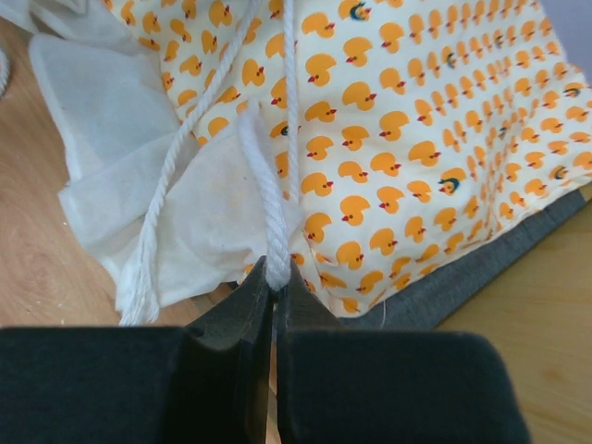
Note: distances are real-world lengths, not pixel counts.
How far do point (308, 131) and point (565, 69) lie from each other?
268 millimetres

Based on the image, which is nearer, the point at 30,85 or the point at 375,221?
the point at 375,221

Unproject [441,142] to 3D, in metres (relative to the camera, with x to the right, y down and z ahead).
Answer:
(0.081, -0.042, 0.196)

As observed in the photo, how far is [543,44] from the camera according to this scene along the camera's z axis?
310 millimetres

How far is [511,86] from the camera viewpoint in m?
0.292

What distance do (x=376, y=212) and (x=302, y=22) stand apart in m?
0.104

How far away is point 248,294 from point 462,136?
182 millimetres

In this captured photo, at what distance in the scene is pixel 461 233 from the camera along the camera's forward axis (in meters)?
0.219

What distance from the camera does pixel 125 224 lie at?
21.1cm

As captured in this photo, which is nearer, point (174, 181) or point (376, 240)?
point (376, 240)

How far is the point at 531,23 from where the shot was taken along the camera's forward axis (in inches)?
11.59

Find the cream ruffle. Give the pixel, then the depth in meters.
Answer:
(214, 213), 0.189 meters

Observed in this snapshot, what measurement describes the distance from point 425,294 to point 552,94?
21.1 cm

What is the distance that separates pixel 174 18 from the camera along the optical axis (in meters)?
0.224

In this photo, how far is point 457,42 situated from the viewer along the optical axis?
0.763 ft

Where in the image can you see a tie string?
[268, 193]

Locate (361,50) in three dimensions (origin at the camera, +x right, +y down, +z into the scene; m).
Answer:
(0.035, -0.087, 0.183)

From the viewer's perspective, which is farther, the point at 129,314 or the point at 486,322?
the point at 486,322

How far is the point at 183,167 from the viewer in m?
0.217
